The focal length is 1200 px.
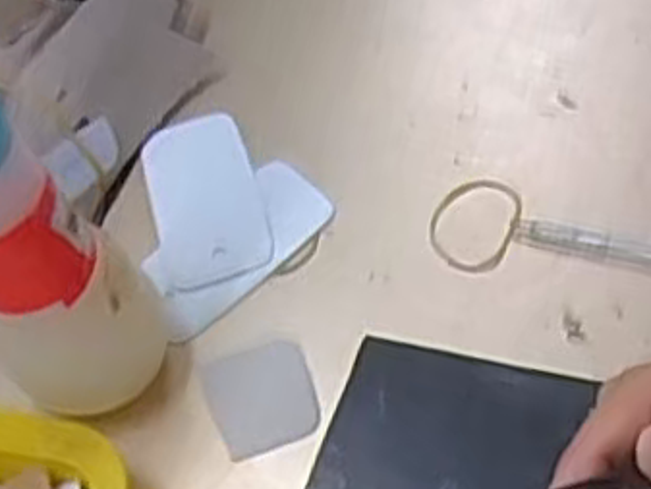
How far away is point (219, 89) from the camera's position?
639mm

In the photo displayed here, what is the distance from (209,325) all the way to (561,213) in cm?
17.4

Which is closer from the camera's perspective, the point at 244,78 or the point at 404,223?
the point at 404,223

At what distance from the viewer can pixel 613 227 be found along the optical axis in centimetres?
55.2

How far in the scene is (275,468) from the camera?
51.8cm

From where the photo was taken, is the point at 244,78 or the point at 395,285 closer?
the point at 395,285

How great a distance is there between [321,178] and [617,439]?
321mm

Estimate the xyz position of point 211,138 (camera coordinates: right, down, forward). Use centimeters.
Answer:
(-5.8, -5.5, 62.4)

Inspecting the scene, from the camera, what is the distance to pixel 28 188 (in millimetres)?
455

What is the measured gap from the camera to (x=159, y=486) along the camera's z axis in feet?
1.740

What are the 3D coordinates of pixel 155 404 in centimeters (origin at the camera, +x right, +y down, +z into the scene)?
(-7.7, 7.3, 55.5)

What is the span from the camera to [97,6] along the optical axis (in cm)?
61.6

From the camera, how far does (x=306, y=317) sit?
559mm

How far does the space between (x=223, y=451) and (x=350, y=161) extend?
0.528ft

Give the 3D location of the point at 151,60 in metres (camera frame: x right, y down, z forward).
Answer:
(-0.088, -0.094, 0.625)

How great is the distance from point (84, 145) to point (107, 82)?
1.60 inches

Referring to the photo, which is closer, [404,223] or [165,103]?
[404,223]

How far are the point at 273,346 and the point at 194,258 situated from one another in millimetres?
66

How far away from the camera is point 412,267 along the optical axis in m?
0.564

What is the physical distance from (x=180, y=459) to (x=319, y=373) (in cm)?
7.1

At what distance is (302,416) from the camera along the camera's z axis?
0.532 metres
